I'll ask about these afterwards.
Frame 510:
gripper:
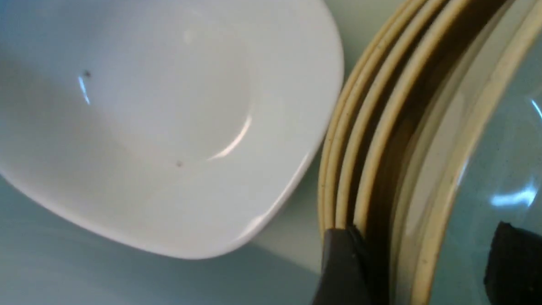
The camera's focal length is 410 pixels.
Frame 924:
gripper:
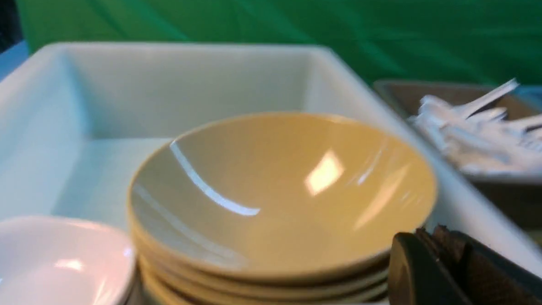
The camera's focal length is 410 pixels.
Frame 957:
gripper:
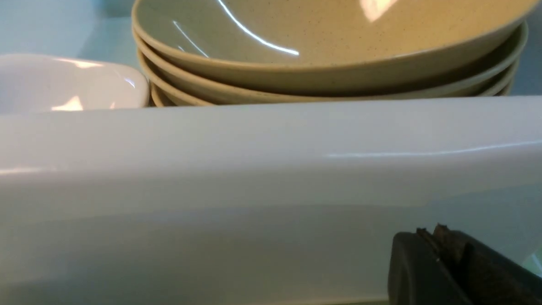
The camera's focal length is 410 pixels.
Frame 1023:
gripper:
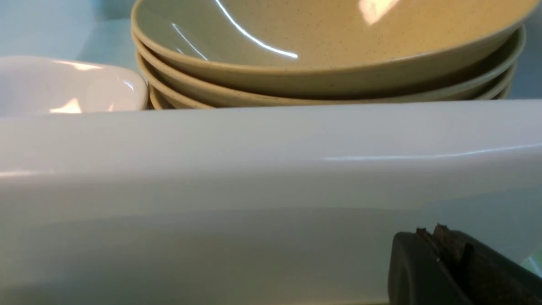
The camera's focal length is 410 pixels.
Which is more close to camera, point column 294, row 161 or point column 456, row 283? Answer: point column 456, row 283
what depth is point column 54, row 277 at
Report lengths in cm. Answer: 15.5 cm
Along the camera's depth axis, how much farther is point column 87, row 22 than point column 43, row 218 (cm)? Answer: 41.2 cm
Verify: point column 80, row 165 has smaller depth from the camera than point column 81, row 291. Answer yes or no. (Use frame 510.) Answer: yes
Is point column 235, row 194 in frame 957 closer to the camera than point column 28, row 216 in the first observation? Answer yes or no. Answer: yes
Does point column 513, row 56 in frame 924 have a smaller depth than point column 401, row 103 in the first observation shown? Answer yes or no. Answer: no
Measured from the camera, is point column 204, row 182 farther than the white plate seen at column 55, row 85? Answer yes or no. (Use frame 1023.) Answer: no
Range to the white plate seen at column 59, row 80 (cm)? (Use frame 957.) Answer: 27.4 cm
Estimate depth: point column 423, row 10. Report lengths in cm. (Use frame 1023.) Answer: 29.5 cm
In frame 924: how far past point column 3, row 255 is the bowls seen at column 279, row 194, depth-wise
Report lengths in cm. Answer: 8.1 cm
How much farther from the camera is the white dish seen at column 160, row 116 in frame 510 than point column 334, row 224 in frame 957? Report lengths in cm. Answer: 3.2 cm
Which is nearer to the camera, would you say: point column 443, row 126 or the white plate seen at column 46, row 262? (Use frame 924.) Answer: the white plate seen at column 46, row 262
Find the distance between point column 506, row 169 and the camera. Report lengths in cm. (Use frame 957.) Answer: 13.4 cm
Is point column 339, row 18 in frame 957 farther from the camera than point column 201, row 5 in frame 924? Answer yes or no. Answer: no
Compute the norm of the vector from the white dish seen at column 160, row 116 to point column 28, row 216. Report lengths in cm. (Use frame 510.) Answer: 11.2 cm
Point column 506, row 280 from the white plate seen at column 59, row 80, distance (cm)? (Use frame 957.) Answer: 27.5 cm
